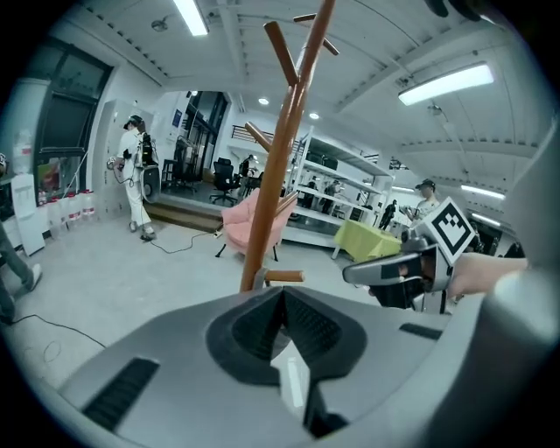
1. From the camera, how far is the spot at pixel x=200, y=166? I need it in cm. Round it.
I'd estimate 424 cm.
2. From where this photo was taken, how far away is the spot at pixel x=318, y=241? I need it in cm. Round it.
Roughly 223 cm.
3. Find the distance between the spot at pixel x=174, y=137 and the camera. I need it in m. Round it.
2.34 m, roughly.
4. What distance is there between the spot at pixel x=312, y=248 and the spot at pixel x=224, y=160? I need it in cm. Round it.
My estimate is 265 cm.
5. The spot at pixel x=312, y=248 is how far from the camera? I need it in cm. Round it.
Estimated at 225 cm.
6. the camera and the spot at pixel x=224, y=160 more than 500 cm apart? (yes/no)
No.
